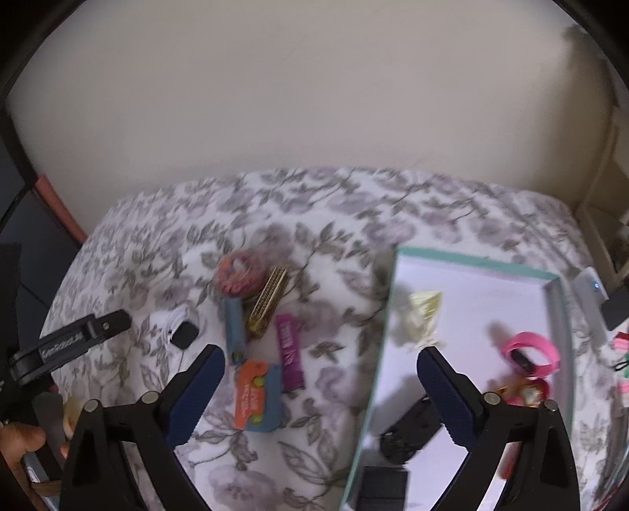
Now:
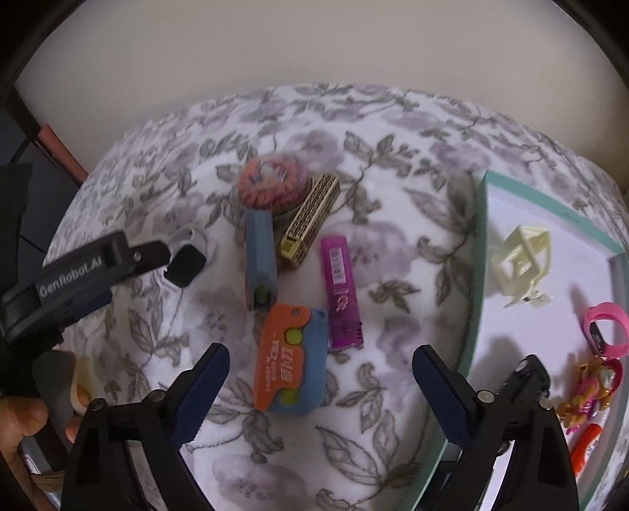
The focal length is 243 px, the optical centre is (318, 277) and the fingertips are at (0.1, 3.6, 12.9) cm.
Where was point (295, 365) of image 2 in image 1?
[260, 399]
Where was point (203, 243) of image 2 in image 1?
[196, 319]
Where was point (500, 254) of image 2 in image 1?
[410, 312]
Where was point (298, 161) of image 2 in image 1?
[258, 257]
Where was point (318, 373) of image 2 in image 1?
[276, 404]
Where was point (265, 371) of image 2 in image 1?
[241, 404]
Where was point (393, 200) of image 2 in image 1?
[329, 281]
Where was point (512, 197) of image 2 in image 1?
[427, 262]
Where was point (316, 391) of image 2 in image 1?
[275, 416]
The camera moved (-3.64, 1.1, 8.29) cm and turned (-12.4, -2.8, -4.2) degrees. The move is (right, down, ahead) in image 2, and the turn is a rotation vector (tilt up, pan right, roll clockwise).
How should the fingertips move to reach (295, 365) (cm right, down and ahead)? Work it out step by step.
Same point in image 1: (260, 399)
Lens distortion: too large to triangulate
Estimated depth ≈ 13.7 cm
Right of the camera ≈ -1.4 cm
Down from the camera ≈ 5.2 cm
Offset = (right, down, depth) - fingertips = (-1.4, 5.2, 13.7) - (0.1, 3.6, 12.9) = (-1.5, 1.6, 0.8) cm
Between the fingers? maybe
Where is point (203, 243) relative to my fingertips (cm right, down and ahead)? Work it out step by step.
Same point in image 1: (196, 319)
Lens distortion: too large to triangulate
Estimated depth ≈ 20.0 cm
Right of the camera ≈ -10.4 cm
Down from the camera ≈ -3.0 cm
Offset = (right, down, depth) - fingertips = (-10.4, -3.0, 20.0) - (0.1, 3.6, 12.9) = (-10.5, -6.6, 7.1) cm
Between the fingers? no
